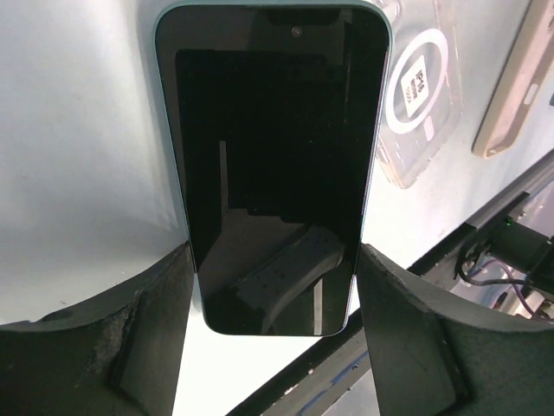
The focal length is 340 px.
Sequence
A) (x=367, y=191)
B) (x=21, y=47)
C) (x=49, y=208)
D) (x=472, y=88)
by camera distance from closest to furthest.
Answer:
1. (x=21, y=47)
2. (x=49, y=208)
3. (x=367, y=191)
4. (x=472, y=88)

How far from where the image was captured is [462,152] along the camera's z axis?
0.304 metres

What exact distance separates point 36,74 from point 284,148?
73mm

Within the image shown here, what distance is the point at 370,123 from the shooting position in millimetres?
114

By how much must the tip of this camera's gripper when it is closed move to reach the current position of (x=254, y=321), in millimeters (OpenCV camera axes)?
(-10, 35, 11)

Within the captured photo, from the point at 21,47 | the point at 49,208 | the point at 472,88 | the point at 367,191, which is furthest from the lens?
the point at 472,88

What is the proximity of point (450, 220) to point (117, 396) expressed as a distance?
0.377m

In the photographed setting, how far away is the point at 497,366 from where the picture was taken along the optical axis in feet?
0.179

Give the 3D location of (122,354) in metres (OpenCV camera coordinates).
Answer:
(-0.037, 0.033, 0.078)

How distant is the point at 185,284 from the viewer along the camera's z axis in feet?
0.426

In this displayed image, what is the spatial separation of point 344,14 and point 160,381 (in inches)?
4.79

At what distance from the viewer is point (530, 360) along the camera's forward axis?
50 mm

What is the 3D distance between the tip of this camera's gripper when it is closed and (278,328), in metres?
0.041

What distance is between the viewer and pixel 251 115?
0.361 ft

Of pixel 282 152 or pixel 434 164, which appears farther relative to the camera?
pixel 434 164

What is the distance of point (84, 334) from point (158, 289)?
0.038 metres

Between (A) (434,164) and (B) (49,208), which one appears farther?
(A) (434,164)

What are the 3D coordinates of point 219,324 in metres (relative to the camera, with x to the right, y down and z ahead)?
(-0.029, 0.054, 0.161)

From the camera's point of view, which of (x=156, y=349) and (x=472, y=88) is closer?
(x=156, y=349)

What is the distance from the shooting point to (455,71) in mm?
226

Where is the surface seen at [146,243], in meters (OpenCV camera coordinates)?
(-0.053, 0.013, 0.135)

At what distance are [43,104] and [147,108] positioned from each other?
28mm

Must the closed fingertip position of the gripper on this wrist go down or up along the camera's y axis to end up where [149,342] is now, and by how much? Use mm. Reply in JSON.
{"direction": "down", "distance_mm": 19}

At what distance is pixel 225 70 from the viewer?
0.103 metres

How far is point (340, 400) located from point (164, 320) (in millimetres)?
391

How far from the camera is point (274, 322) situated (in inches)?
6.35

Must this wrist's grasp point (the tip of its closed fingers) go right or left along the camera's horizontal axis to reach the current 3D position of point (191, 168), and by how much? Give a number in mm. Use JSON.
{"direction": "left", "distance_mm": 29}
